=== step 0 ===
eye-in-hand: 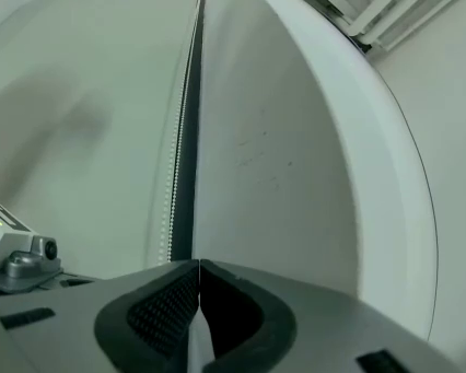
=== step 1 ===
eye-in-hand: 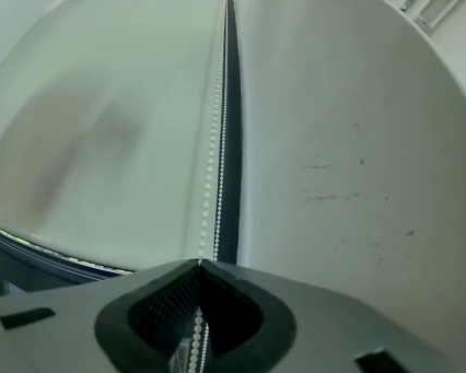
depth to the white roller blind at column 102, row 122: 0.189 m
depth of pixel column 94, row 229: 0.166 m
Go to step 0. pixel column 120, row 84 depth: 0.225 m
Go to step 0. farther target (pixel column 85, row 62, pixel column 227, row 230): Pixel column 85, row 62
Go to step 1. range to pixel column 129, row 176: 0.189 m
